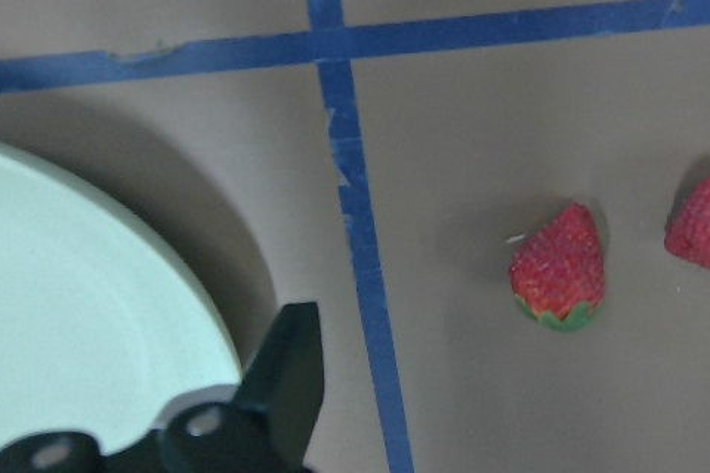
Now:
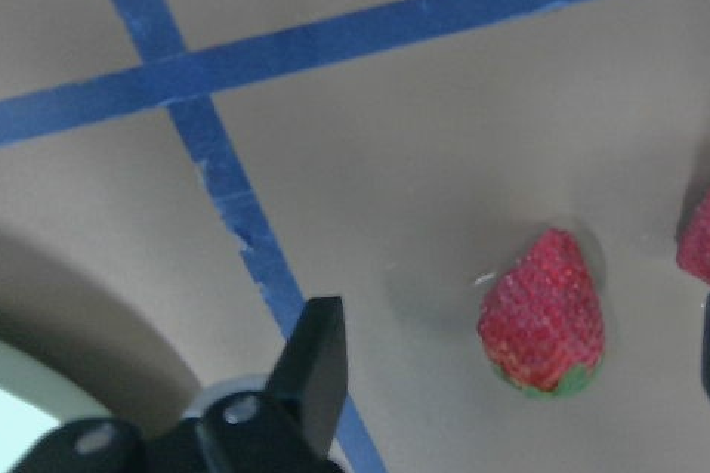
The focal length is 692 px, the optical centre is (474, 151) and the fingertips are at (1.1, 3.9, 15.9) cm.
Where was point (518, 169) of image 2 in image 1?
[558, 153]
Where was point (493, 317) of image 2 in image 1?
[525, 259]
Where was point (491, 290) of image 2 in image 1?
[523, 243]
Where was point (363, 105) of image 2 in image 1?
[456, 85]
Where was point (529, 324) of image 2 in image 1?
[552, 264]
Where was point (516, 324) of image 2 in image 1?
[543, 264]
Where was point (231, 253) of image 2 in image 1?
[331, 186]
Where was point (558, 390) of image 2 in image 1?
[567, 321]
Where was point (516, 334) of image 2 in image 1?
[542, 272]
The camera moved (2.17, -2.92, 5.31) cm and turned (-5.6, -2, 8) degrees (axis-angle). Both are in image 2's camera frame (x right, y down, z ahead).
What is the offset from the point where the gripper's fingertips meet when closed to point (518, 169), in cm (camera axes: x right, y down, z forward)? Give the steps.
Same point in image 1: (558, 153)
Lens distortion: small
With the camera's turn undone = (558, 153) rotated by (5.6, 2, -8) degrees = (578, 72)
Parallax in y = 72 - 169 = -97 px
Pixels from centre = 72 - 151 = -79 px
Depth = (focal length · move down - pixels from centre · move ahead) / parallax = (692 · (-2.92) - (-79) · 5.31) / (-97) = (-2020.64 - (-419.49)) / (-97) = -1601.15 / (-97) = 16.5 cm
Right of the camera = (x - centre x) · depth / focal length = (518 - 474) · 16.5 / 692 = 1.0 cm
Down from the camera = (y - centre y) · depth / focal length = (169 - 151) · 16.5 / 692 = 0.4 cm
From the fingertips = (right, down, depth) - fingertips = (1.0, 0.4, 16.5) - (1.1, 3.9, 15.9) = (-0.1, -3.5, 0.6) cm
Is that point where the fingertips would close? no
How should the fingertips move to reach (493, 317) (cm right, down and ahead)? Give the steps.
Same point in image 1: (525, 259)
Lens distortion: small
With the camera's turn undone = (525, 259) rotated by (5.6, 2, -8) degrees = (558, 181)
Parallax in y = 181 - 317 = -136 px
Pixels from centre = 181 - 151 = 30 px
Depth = (focal length · move down - pixels from centre · move ahead) / parallax = (692 · (-2.92) - 30 · 5.31) / (-136) = (-2020.64 - 159.3) / (-136) = -2179.94 / (-136) = 16.0 cm
Right of the camera = (x - centre x) · depth / focal length = (493 - 474) · 16.0 / 692 = 0.4 cm
Down from the camera = (y - centre y) · depth / focal length = (317 - 151) · 16.0 / 692 = 3.8 cm
From the fingertips = (right, down, depth) - fingertips = (0.4, 3.8, 16.0) - (1.1, 3.9, 15.9) = (-0.7, -0.1, 0.1) cm
Is that point where the fingertips would close? yes
